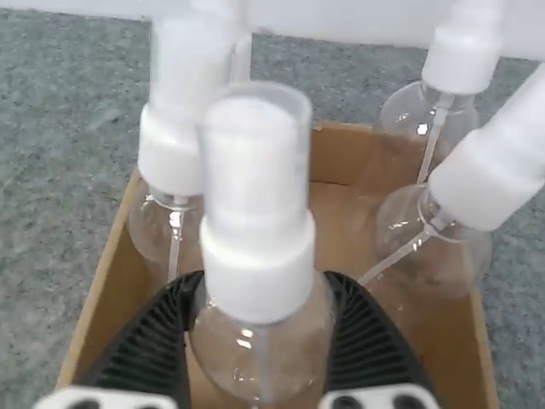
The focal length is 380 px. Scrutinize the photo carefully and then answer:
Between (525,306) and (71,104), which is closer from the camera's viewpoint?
(525,306)

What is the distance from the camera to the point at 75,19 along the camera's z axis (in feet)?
1.19

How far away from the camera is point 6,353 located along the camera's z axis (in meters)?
0.21

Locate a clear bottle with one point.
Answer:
[256,342]

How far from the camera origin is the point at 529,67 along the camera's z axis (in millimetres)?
395

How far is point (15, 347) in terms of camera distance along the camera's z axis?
0.21 m

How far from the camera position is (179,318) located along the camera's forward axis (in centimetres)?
10.3

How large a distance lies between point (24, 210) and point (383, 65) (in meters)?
0.34

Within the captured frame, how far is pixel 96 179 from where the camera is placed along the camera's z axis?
27.5cm

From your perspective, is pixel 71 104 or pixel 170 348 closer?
pixel 170 348

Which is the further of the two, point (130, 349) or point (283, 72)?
point (283, 72)

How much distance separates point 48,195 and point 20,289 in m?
0.07

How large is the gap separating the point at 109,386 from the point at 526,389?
0.23m

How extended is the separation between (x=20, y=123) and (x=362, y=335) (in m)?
0.31

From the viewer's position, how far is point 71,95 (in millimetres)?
317

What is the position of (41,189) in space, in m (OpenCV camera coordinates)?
(-0.165, -0.011, 0.267)

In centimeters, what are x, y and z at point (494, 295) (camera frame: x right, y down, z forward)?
(13.4, 5.6, 24.1)

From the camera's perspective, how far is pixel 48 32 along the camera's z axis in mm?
357
